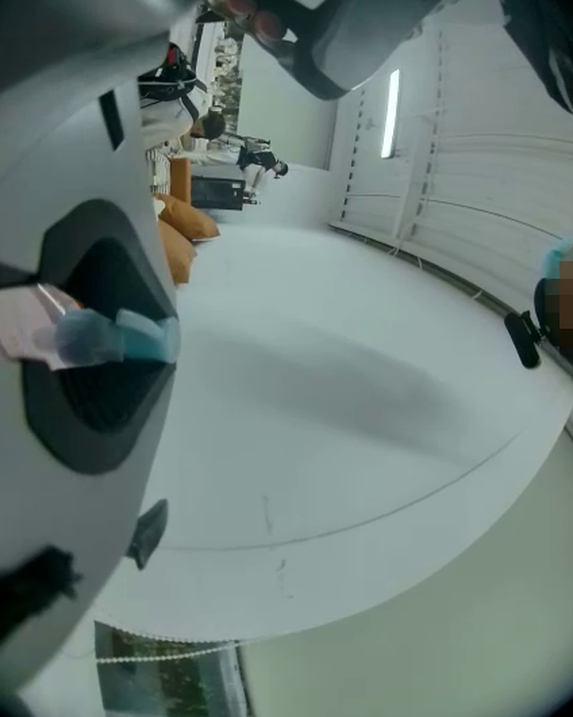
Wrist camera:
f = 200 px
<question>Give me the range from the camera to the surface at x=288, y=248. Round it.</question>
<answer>130 cm</answer>
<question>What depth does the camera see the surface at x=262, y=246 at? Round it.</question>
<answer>122 cm</answer>
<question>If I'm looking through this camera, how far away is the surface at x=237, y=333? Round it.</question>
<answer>42 cm</answer>
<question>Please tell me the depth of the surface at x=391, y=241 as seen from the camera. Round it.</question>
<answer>195 cm</answer>
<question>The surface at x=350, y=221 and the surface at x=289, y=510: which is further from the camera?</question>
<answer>the surface at x=350, y=221</answer>
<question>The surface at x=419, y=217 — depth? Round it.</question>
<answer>170 cm</answer>
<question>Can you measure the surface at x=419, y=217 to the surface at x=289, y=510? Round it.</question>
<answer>267 cm</answer>
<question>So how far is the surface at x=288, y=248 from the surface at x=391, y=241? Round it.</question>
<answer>144 cm</answer>
